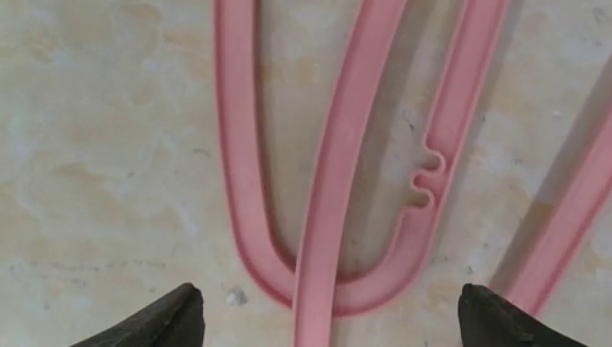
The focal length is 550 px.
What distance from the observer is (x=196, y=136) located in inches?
8.74

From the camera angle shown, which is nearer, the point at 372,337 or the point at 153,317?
the point at 153,317

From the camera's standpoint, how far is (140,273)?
0.767ft

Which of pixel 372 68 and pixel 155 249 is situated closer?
pixel 372 68

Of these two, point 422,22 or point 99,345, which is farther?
point 422,22

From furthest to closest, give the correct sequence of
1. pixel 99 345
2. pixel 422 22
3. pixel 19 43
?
pixel 19 43
pixel 422 22
pixel 99 345

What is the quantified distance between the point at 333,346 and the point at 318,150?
0.083 meters

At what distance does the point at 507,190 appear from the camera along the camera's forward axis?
209mm

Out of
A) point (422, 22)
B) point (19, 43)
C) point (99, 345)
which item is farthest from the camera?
point (19, 43)

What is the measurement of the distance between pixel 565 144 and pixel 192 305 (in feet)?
0.493

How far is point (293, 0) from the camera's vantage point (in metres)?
0.210

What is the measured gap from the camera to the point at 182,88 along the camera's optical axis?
0.220 m

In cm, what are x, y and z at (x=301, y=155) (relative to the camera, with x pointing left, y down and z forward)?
(0.1, -0.7, 21.7)

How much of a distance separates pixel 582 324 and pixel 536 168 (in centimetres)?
6.8

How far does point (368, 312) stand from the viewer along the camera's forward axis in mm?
222

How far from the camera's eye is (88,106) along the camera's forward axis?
8.92 inches

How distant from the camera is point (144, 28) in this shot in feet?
0.719

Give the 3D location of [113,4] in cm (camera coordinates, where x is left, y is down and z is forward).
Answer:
(7.2, -6.4, 21.9)

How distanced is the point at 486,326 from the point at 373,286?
10.4cm

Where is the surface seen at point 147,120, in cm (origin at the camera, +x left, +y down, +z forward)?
(6.2, -2.1, 22.4)

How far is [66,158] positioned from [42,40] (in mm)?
46

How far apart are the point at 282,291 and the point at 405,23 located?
0.380 ft

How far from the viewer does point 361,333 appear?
225 millimetres
